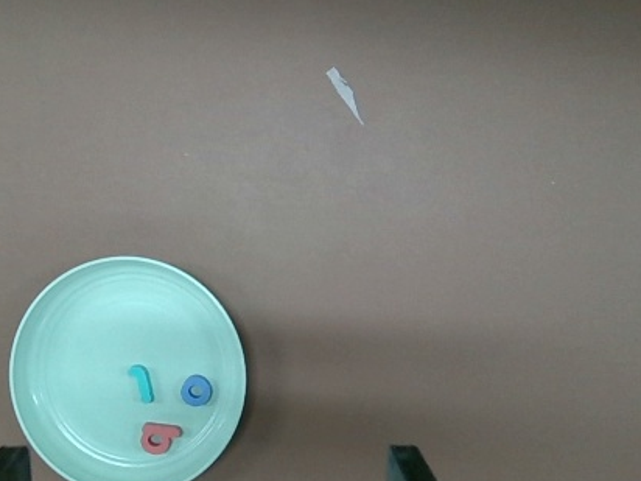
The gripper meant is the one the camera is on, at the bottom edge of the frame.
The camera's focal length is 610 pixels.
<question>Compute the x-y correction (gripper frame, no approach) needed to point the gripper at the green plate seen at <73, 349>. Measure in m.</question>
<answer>Move 0.141 m left and 0.071 m down.</answer>
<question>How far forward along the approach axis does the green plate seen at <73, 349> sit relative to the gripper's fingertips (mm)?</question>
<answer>Something like 350 mm.</answer>
